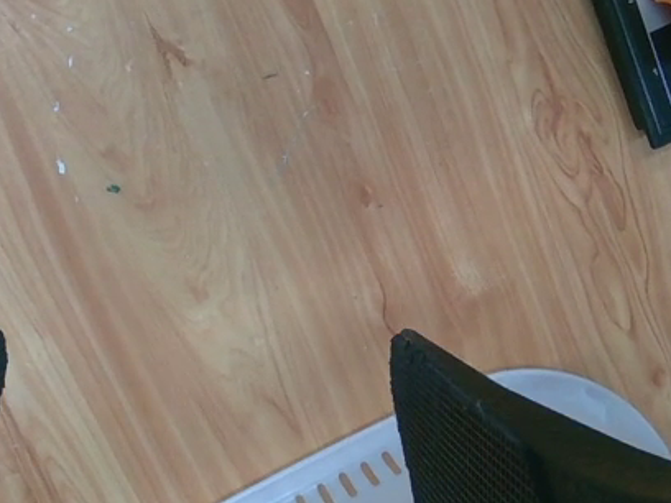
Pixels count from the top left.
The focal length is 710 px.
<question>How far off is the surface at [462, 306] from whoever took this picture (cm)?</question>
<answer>36.0 centimetres</answer>
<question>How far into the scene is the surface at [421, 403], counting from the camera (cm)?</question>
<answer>12.9 centimetres</answer>
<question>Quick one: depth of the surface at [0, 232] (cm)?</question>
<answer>29.7 centimetres</answer>
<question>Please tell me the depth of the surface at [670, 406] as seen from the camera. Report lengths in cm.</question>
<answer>39.6 centimetres</answer>
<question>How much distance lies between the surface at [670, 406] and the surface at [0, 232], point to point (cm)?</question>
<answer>34.6 centimetres</answer>
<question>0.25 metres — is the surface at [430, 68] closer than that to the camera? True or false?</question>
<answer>false</answer>
